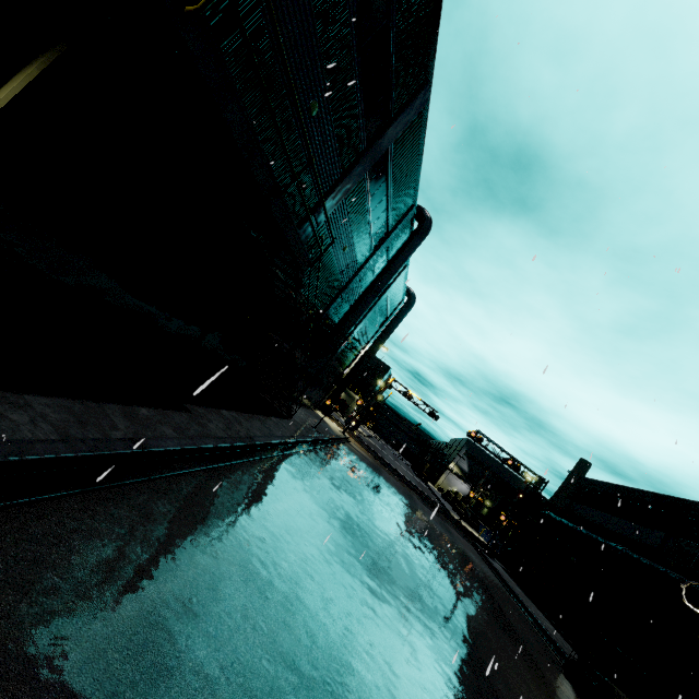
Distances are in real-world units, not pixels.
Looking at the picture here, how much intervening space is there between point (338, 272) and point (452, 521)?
93.3 feet

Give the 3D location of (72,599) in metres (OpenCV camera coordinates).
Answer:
(-2.55, 2.29, 3.21)

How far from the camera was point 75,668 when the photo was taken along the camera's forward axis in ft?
9.09

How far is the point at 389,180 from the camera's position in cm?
1730

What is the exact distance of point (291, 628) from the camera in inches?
195

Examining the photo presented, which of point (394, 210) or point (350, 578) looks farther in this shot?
point (394, 210)

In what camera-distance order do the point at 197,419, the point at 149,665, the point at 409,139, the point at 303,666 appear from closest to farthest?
the point at 149,665, the point at 303,666, the point at 197,419, the point at 409,139

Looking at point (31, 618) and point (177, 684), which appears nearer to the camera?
point (31, 618)

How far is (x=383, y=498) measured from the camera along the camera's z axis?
66.4 feet

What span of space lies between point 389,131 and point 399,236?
9.97 metres

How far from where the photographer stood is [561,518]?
1218 inches

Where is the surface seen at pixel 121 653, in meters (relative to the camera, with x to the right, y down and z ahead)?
(-2.02, 2.70, 3.10)

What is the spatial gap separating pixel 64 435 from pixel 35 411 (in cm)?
51

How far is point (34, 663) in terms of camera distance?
103 inches

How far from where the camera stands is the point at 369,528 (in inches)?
493

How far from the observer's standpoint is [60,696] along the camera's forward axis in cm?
256

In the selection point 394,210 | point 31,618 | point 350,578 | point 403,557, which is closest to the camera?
point 31,618

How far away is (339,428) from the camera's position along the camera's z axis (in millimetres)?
37031

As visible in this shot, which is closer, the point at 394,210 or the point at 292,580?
the point at 292,580

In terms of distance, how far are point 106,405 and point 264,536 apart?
3.76m

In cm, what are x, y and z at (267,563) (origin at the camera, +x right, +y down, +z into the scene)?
(-141, 365, 597)

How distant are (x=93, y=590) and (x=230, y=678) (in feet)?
5.50

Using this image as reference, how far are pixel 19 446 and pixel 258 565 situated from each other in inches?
148
